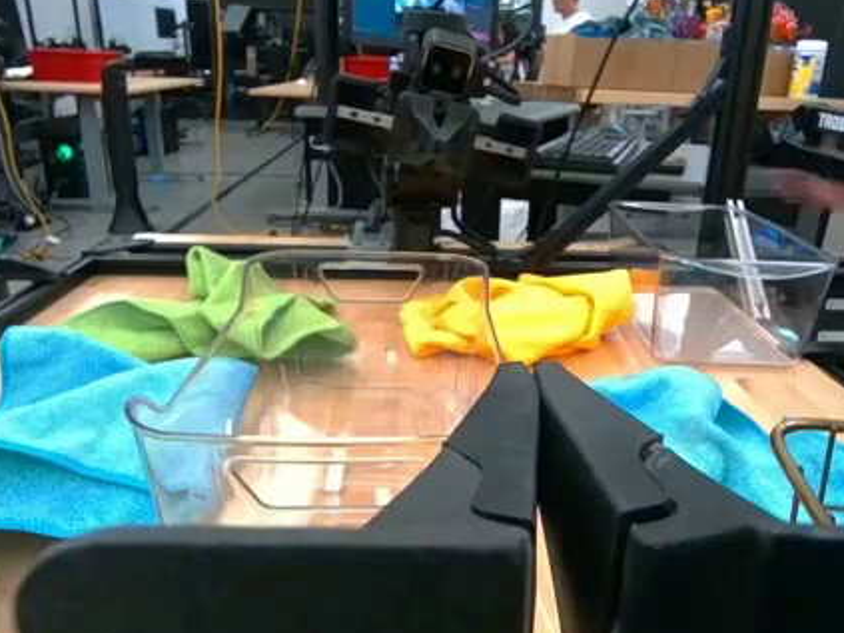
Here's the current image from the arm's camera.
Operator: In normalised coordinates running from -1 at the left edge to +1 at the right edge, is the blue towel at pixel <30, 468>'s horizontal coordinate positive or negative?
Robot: negative
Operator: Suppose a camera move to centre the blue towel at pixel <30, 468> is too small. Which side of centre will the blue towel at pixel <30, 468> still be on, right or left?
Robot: left
